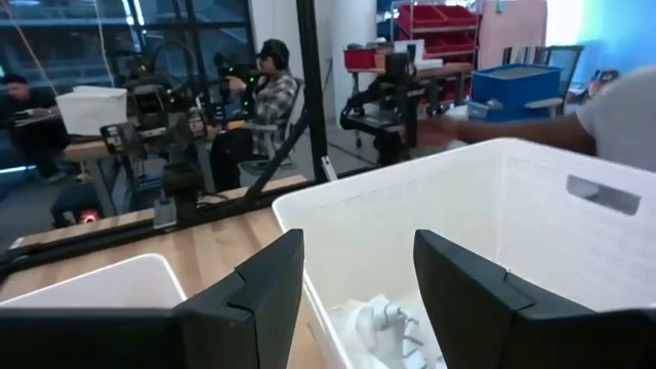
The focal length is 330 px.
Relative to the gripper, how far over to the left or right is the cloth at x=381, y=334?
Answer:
0.049 metres right
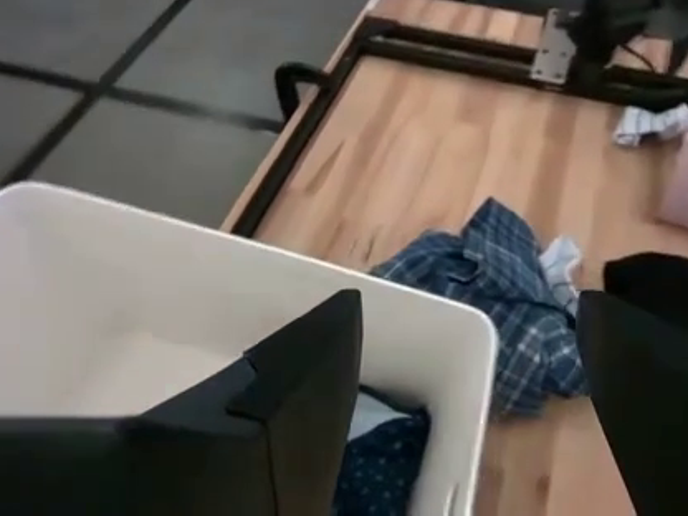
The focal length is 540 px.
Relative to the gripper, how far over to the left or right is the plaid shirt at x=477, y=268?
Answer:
0.042 metres right
